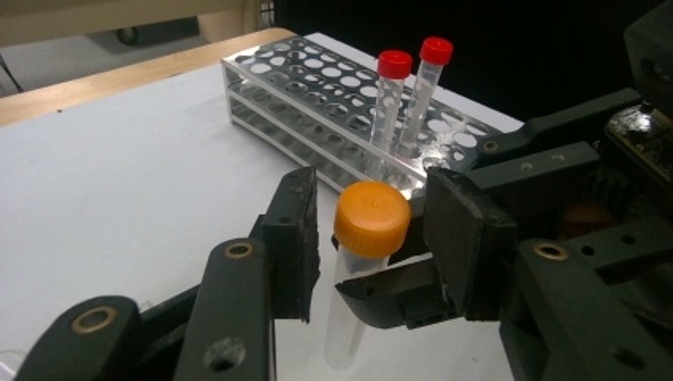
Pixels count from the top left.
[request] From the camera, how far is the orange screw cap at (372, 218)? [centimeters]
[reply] 9.8 centimeters.
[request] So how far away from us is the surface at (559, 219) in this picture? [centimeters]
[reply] 12.9 centimeters.
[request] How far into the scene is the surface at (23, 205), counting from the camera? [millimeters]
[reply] 268 millimeters.
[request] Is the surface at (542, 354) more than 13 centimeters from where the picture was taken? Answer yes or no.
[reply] No.
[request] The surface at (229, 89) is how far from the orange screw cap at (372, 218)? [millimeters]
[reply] 292 millimeters.
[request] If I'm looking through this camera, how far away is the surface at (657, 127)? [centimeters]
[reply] 11.0 centimeters.
